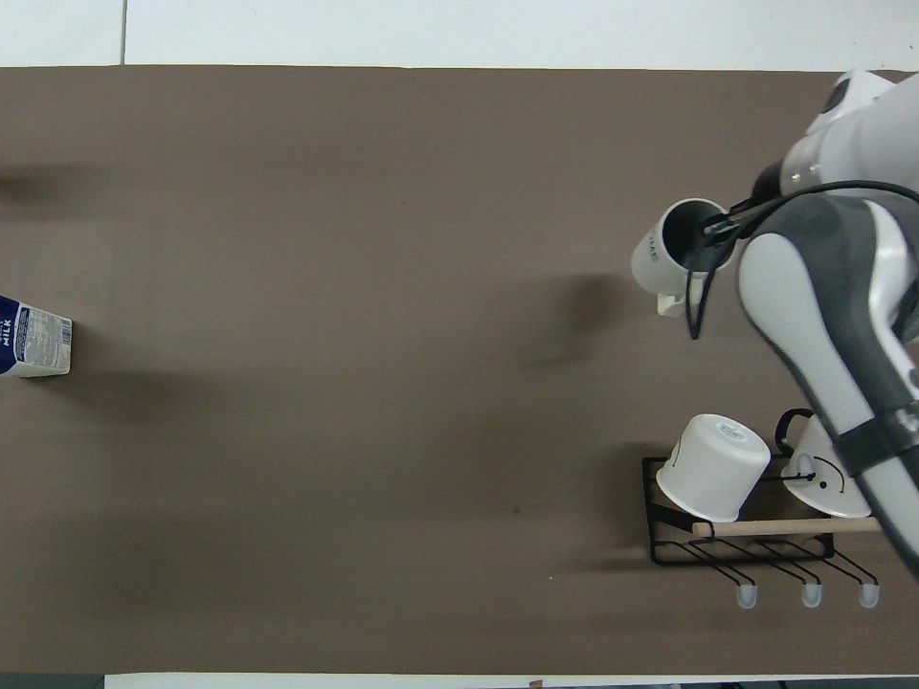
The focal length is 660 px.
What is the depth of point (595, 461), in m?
0.841
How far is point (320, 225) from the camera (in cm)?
87.8
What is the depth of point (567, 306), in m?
0.861
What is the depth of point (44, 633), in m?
0.810
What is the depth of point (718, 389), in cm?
85.0
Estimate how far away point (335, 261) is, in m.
0.872
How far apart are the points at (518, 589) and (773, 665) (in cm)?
32.8
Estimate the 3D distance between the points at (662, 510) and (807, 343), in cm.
46.1
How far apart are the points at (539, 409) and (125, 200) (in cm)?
61.4
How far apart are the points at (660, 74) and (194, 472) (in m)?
0.817
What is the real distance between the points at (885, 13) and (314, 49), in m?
0.799
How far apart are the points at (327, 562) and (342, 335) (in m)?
0.289
